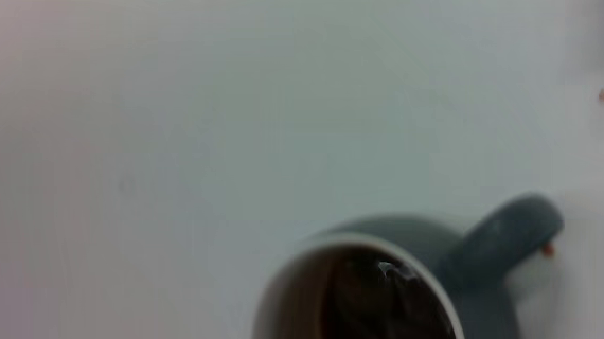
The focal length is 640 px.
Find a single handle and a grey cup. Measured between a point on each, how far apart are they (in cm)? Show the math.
Single handle: pixel (507, 236), depth ≈ 21.5 cm
Grey cup: pixel (384, 315), depth ≈ 28.6 cm
Difference across the image ≈ 5.5 cm
Depth difference = 28.6 - 21.5 = 7.1 cm
Straight-line distance = √(difference across the image² + depth difference²) = √(5.5² + 7.1²) = 9.0 cm
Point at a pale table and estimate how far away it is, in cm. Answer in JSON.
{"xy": [218, 60], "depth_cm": 34.9}
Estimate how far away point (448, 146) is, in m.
0.290
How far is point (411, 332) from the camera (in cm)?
28.1
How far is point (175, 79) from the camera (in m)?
0.361
